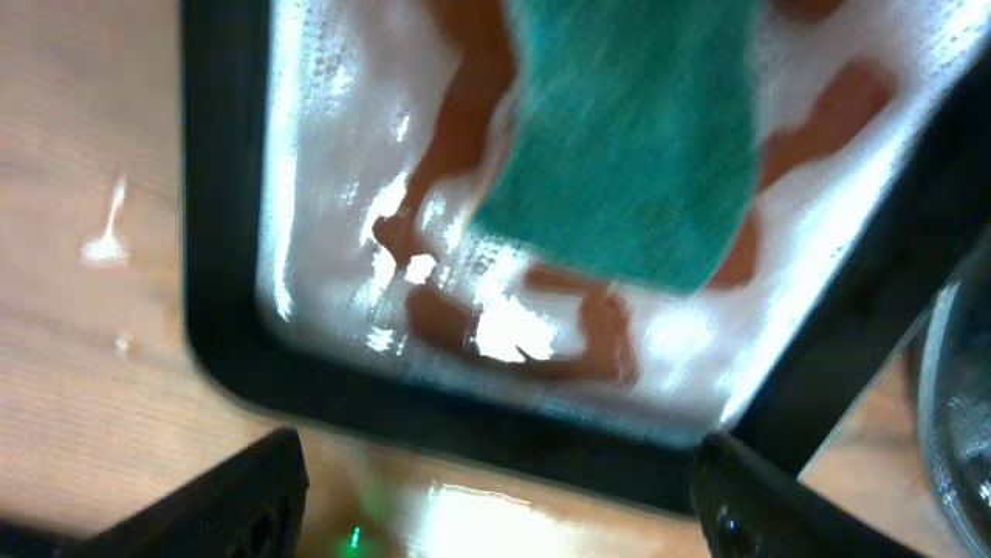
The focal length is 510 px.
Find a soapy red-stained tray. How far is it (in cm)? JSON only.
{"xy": [380, 324], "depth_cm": 17.4}
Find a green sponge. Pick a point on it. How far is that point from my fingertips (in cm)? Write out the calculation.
Where the fingertips would meet: at (495, 458), depth: about 9.5 cm
Green sponge: at (621, 194), depth: about 12.5 cm
Ahead = object depth - fingertip depth = 12.5 - 9.5 = 3.0 cm
Right of the fingertips: about 3.1 cm
Down from the fingertips: about -5.5 cm
Distance = sqrt(ahead^2 + right^2 + down^2) = sqrt(3.0^2 + 3.1^2 + (-5.5)^2) = 7.0 cm
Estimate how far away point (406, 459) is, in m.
0.214
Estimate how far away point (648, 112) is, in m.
0.117
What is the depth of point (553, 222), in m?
0.130
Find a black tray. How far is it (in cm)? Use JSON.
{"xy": [923, 230], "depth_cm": 13.1}
